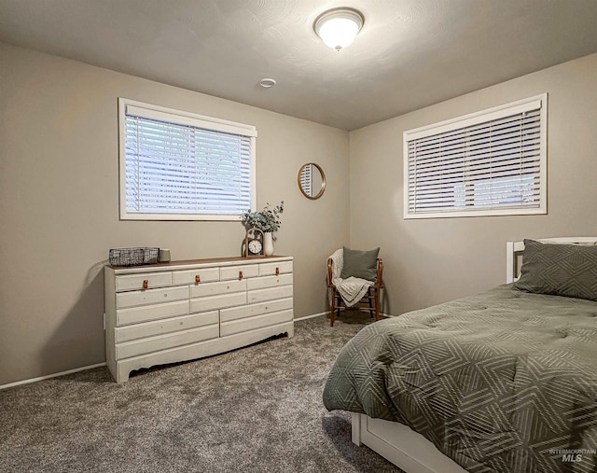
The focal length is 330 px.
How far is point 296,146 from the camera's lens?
417cm

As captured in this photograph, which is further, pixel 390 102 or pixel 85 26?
pixel 390 102

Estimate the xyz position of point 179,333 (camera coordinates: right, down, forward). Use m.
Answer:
(-1.00, 0.82, 2.80)

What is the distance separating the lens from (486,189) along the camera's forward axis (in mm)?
3385

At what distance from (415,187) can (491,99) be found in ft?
3.80

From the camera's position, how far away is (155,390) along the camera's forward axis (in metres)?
2.37

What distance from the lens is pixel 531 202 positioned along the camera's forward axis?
3.07 meters

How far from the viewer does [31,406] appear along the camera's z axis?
7.10 feet

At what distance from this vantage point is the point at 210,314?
117 inches

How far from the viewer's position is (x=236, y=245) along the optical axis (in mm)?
3682

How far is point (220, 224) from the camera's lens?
356 centimetres

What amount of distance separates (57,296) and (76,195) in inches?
32.5

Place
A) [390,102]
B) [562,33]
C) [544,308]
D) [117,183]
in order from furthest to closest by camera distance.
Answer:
1. [390,102]
2. [117,183]
3. [562,33]
4. [544,308]

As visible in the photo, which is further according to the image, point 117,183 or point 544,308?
point 117,183

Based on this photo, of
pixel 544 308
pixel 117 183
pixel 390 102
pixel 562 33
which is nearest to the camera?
pixel 544 308

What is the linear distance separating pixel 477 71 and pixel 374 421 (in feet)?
9.71

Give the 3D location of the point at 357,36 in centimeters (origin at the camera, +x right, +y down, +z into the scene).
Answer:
(42, -143, 237)

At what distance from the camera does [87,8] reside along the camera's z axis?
2064 mm

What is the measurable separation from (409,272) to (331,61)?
254 cm

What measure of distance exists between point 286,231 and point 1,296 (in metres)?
2.67

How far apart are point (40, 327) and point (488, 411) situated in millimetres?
3036

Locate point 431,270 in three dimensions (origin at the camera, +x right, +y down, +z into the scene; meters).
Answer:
(1.53, 0.39, 3.83)
